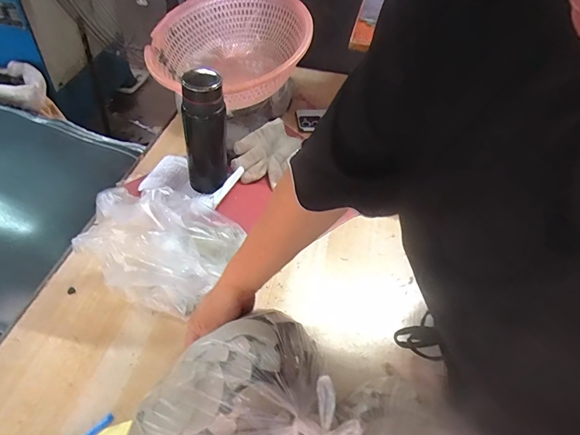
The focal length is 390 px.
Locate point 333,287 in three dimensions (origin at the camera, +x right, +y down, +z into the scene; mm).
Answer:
(74, 119, 679)

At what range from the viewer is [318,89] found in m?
1.083

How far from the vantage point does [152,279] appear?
0.543 metres

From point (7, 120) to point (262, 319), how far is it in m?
1.269

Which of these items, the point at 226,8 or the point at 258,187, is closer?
the point at 258,187

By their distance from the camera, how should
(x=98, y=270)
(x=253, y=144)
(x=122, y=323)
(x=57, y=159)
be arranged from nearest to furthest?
(x=122, y=323) < (x=98, y=270) < (x=253, y=144) < (x=57, y=159)

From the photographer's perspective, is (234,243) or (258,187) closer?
(234,243)

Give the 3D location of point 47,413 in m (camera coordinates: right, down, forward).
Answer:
(-0.304, 0.246, 0.474)

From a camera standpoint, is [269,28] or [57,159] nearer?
[269,28]

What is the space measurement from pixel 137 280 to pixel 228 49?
621 millimetres

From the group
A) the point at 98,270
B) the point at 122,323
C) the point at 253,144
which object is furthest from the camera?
the point at 253,144

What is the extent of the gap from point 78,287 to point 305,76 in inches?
30.05

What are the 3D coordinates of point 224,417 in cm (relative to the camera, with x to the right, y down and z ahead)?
(-6.2, 18.9, 36.8)

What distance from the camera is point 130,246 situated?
0.510 m

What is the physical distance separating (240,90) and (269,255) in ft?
1.118

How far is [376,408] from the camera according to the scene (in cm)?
43.8

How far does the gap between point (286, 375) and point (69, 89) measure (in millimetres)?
2066

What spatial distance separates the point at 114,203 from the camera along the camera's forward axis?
521 mm

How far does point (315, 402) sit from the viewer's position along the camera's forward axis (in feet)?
1.355

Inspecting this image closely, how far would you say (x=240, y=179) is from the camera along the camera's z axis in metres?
0.771

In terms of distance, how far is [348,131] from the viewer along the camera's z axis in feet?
1.261

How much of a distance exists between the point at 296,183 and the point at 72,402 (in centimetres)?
39.2

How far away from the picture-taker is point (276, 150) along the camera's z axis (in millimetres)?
813
